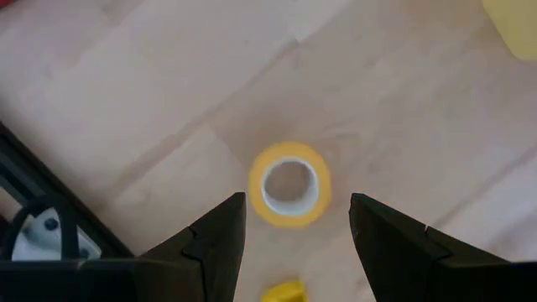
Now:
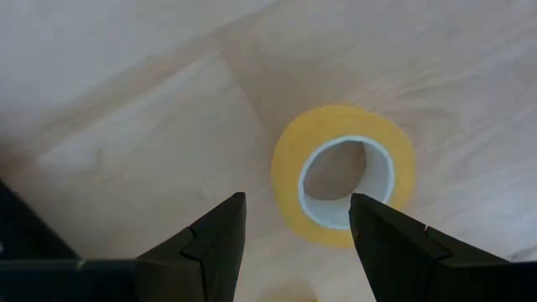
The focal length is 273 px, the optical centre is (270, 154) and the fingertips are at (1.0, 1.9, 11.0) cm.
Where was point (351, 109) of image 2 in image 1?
[291, 142]
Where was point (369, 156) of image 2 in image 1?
[306, 171]
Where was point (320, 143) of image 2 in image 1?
[269, 162]
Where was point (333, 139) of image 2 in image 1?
[277, 159]
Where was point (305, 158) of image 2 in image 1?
[262, 173]
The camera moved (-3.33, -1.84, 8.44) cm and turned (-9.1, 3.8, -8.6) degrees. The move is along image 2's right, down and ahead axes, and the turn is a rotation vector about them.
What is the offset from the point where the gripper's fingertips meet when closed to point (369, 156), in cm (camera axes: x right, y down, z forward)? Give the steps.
Same point in image 1: (306, 171)
Lens distortion: small
Corrected for the turn = (306, 171) rotated by (9.1, -3.8, 8.6) degrees = (288, 132)
Disparity in x = 288 − 369 = -81 px
Pixels from centre = 288 − 270 = 18 px
Depth = (focal length × move right − pixels from centre × move ahead) / disparity = (273 × (-3.33) − 18 × 8.44) / (-81) = (-909.09 − 151.92) / (-81) = -1061.01 / (-81) = 13.1 cm
Right of the camera = (x − centre x) × depth / focal length = (369 − 270) × 13.1 / 273 = 4.8 cm
Down from the camera = (y − centre y) × depth / focal length = (156 − 154) × 13.1 / 273 = 0.1 cm
From the fingertips = (right, down, depth) − fingertips = (4.8, 0.1, 13.1) − (1.0, 1.9, 11.0) = (3.8, -1.8, 2.1) cm
If I closed now, would that point be between the fingertips? no
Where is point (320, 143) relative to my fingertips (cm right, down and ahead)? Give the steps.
Same point in image 1: (269, 162)
Lens distortion: small
Corrected for the turn = (269, 162) rotated by (9.1, -3.8, 8.6) degrees = (253, 117)
Disparity in x = 253 − 320 = -67 px
Pixels from centre = 253 − 270 = -17 px
Depth = (focal length × move right − pixels from centre × move ahead) / disparity = (273 × (-3.33) − (-17) × 8.44) / (-67) = (-909.09 − (-143.48)) / (-67) = -765.61 / (-67) = 11.4 cm
Right of the camera = (x − centre x) × depth / focal length = (320 − 270) × 11.4 / 273 = 2.1 cm
Down from the camera = (y − centre y) × depth / focal length = (143 − 154) × 11.4 / 273 = -0.5 cm
From the fingertips = (right, down, depth) − fingertips = (2.1, -0.5, 11.4) − (1.0, 1.9, 11.0) = (1.1, -2.4, 0.4) cm
If I closed now, would that point be between the fingertips? no
